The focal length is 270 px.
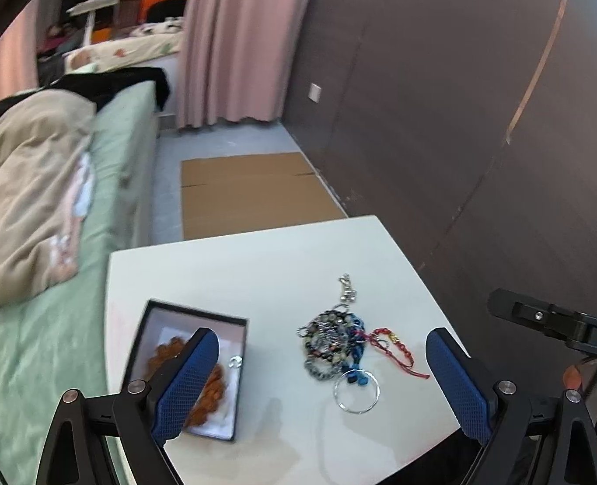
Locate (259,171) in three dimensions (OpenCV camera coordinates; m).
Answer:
(-0.199, -0.353, 1.304)

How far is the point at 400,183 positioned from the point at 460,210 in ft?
0.828

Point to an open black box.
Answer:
(196, 326)

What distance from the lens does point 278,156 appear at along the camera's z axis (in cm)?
143.9

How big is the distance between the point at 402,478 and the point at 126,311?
1.412 feet

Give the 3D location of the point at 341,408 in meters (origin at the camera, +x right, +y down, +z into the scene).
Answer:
(0.042, 0.174, 0.242)

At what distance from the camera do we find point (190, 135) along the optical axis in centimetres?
147.6

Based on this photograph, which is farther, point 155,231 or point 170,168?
point 170,168

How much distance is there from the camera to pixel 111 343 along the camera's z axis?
9.35 inches

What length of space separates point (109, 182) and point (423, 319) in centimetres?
61.6

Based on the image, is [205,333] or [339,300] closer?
[205,333]

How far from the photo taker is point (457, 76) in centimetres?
54.4

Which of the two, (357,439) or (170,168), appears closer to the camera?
(357,439)

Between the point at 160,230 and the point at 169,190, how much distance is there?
0.830ft

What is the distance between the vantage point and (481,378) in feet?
0.213

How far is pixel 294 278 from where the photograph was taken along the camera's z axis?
35.2 centimetres

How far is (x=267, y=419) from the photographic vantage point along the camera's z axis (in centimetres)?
22.4

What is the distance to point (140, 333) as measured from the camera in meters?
0.210
